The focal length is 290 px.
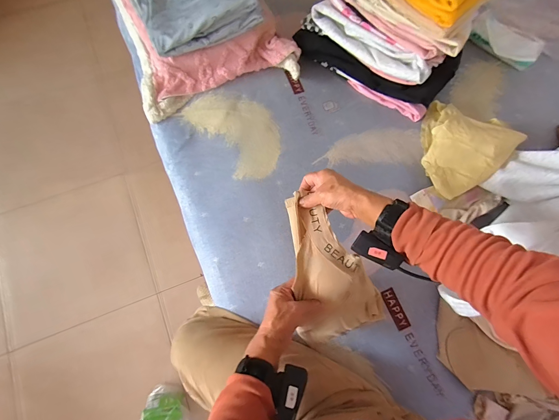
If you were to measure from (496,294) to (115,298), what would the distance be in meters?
1.509

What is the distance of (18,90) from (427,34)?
2101 mm

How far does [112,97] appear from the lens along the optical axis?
1457 millimetres

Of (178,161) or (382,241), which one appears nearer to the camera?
(382,241)

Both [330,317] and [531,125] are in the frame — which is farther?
[531,125]

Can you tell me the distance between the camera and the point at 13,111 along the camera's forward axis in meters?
1.591

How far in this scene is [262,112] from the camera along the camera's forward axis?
2.242ft

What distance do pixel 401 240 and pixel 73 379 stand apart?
60.94 inches

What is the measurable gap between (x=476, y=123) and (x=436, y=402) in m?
0.562

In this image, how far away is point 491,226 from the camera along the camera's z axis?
576mm

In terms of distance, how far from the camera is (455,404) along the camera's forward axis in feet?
1.685

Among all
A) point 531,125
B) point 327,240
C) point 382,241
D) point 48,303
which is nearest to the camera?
point 382,241

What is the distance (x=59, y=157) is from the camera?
1.463m

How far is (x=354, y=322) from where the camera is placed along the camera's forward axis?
0.543 m

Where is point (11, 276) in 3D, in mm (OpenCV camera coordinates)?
(-1210, 299, 1304)

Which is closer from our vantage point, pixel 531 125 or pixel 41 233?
pixel 531 125

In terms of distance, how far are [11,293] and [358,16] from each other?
1.700 metres

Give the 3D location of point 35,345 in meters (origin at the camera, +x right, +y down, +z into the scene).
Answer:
(-1.027, 0.570, 1.219)

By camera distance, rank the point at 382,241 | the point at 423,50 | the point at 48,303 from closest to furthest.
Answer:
the point at 382,241
the point at 423,50
the point at 48,303

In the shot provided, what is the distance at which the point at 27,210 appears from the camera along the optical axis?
1.398 metres

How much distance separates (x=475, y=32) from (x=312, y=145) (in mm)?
579

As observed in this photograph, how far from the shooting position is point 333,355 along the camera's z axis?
1.786 feet

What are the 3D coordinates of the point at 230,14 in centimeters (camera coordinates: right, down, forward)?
(-10.3, -41.0, 60.7)
